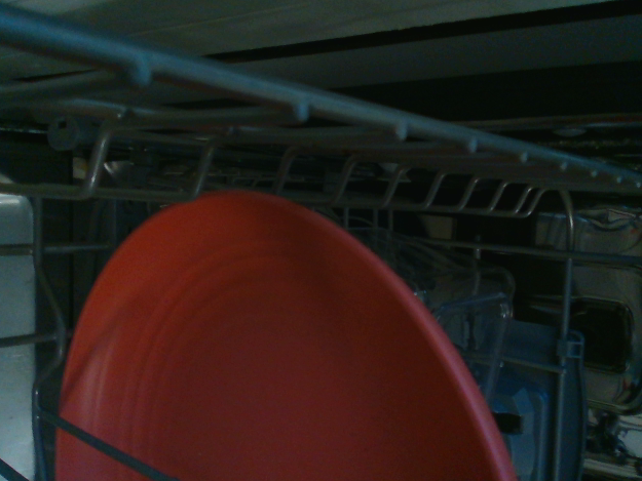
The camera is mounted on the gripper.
Q1. Judging by depth only, is the surface at (567, 407) nearer to the viewer than the surface at (292, 101)? Answer yes or no.
A1. no

Q2. Can you tell how far the surface at (68, 399) is from the camera (inches)? Round it. Number only.
A2. 9

Q3. Camera distance of the surface at (335, 75) (inches)? Round it. Number only.
A3. 16

